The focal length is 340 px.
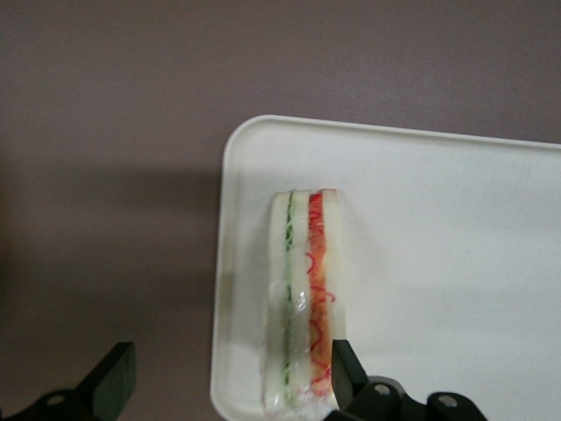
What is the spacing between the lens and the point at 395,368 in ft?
0.970

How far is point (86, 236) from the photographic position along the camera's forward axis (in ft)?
0.925

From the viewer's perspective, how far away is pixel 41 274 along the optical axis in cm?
29.0

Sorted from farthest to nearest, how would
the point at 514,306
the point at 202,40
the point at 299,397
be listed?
the point at 514,306, the point at 202,40, the point at 299,397

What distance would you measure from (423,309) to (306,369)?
0.461 feet

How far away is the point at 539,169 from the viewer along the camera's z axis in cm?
25.9

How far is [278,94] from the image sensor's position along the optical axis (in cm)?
25.5

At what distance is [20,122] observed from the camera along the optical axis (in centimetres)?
26.6

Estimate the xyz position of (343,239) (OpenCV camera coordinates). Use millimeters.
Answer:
(49, 19, 275)

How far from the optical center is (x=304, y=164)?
0.263m

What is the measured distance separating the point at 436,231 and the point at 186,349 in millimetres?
235

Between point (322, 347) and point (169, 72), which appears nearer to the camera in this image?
point (322, 347)

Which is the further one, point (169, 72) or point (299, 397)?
point (169, 72)

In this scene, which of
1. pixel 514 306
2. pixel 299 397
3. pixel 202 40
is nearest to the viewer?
pixel 299 397

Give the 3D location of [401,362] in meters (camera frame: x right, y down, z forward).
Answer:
(0.103, 0.129, 0.294)

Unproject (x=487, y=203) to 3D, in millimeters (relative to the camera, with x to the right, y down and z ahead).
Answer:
(161, -9, 266)

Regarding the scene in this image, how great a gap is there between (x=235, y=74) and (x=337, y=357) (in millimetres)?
208

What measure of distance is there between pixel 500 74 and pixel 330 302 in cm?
20.7

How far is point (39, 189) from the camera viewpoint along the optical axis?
0.276m

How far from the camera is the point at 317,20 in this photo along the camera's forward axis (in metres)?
0.245

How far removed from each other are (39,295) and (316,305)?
24.9 cm

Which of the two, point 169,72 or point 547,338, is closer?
point 169,72

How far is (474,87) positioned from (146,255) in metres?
0.288
